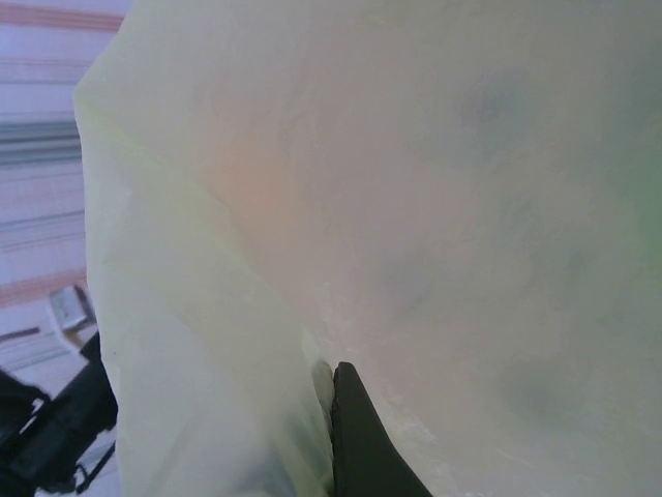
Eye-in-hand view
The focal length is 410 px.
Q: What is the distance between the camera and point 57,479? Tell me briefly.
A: About 36.9 centimeters from the camera.
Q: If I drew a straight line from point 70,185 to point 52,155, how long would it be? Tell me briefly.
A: About 6.0 centimeters, straight-line.
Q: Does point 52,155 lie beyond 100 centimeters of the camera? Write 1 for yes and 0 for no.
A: 0
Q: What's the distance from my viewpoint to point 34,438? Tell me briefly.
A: Maybe 36.4 centimeters.
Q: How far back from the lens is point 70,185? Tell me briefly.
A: Its depth is about 72.2 centimeters.
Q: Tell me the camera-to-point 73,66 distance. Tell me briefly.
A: Around 58.5 centimeters.
